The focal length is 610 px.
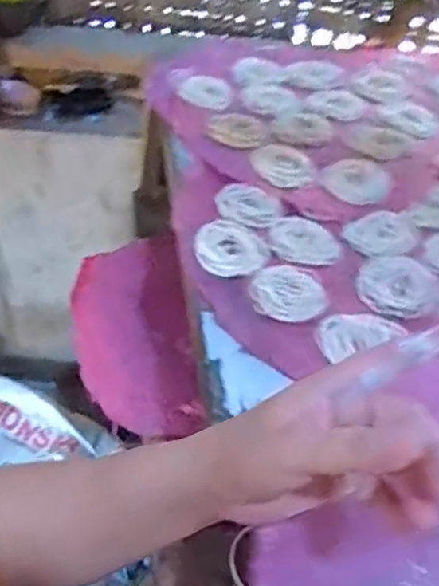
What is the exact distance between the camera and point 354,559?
362mm

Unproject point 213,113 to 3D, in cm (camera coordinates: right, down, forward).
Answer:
(-1.3, -21.6, 78.4)

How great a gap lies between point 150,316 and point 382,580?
0.57 metres

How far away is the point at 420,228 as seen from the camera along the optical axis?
0.68m

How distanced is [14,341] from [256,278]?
1.04 metres

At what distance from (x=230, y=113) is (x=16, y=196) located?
0.57 metres

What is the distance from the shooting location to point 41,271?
1321mm

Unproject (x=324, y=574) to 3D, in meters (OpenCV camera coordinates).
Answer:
(0.062, 0.169, 0.363)

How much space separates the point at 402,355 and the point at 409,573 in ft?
0.47

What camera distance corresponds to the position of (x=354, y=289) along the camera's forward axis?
2.036 ft

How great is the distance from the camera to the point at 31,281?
1.34m

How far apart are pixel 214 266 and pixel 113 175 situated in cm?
65.5

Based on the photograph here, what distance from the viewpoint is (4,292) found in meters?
1.35

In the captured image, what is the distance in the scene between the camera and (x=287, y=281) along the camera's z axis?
597mm

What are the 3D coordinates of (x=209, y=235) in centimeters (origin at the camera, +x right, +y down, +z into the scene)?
(-1.3, -5.5, 62.9)

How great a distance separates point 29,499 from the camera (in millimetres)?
342

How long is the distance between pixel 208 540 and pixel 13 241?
848mm

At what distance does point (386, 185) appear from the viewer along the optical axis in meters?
0.71

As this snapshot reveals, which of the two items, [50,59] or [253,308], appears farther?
[50,59]
